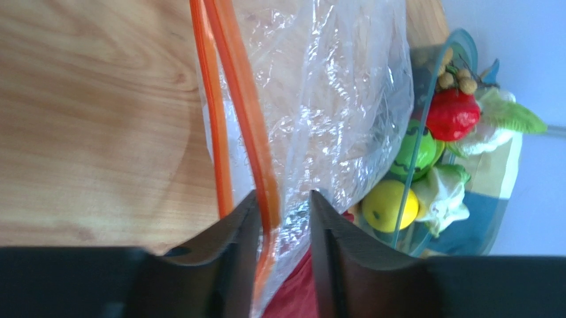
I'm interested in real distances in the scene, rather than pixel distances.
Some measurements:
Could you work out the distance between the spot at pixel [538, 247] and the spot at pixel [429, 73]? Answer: 31.8 in
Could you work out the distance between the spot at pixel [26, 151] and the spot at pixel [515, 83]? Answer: 34.4 in
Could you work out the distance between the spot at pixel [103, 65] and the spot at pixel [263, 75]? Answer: 4.7 in
